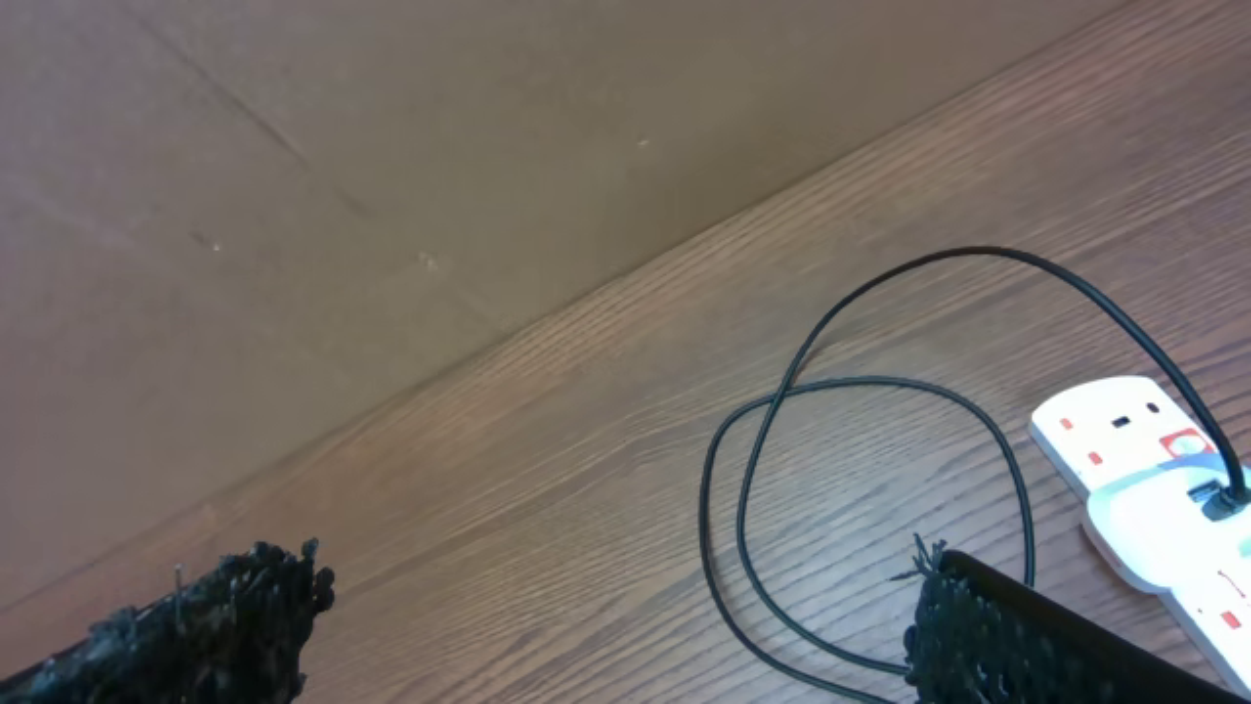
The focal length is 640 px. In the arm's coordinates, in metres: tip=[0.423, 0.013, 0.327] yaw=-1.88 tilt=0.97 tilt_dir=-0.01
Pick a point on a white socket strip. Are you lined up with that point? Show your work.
White socket strip: at (1130, 452)
Where the gripper would land if lowered straight down: (852, 655)
Error right in the image ~ 0.158 m
Error up in the image ~ 0.094 m
Image right, in the arm's axes = (cos(yaw), sin(yaw)) = (cos(-1.88), sin(-1.88)) = (-0.304, -0.953)
Image up, in the arm's axes = (-sin(yaw), cos(yaw)) = (0.953, -0.304)
Move = error right * image right + error up * image up = 0.158 * (-0.304, -0.953) + 0.094 * (0.953, -0.304) = (0.042, -0.179) m
New position = tip + move = (0.423, 0.013) + (0.042, -0.179) = (0.465, -0.166) m
Length of the move = sqrt(0.042**2 + (-0.179)**2) = 0.184 m
Lined up (within 0.02 m)? 0.184 >= 0.02, so no
